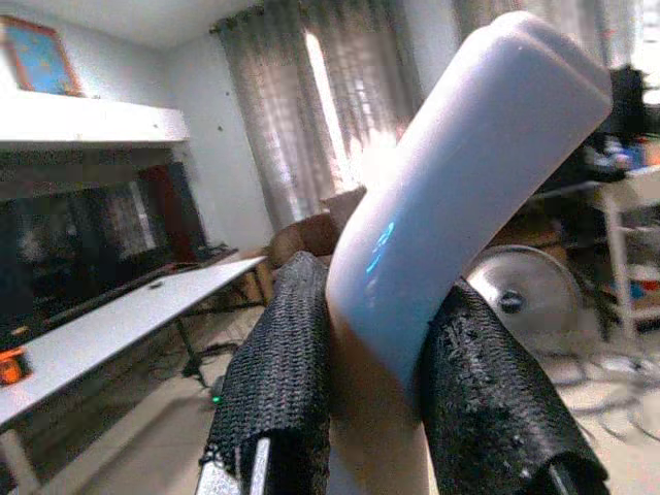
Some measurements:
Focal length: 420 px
(1) Compute the depth of point (x=489, y=155) in camera coordinates. Give it in inches. Return JSON.
Solution: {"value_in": 3}
(2) So how far away from us is point (x=437, y=288) in this picture in inches? Return JSON.
Solution: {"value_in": 3}
(3) Range to point (x=395, y=256) in inches? Return JSON.
Solution: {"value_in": 3}
(4) Estimate how far point (x=437, y=288) lies from point (x=489, y=155) in the physical scene. Give it in inches. Return JSON.
Solution: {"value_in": 1}
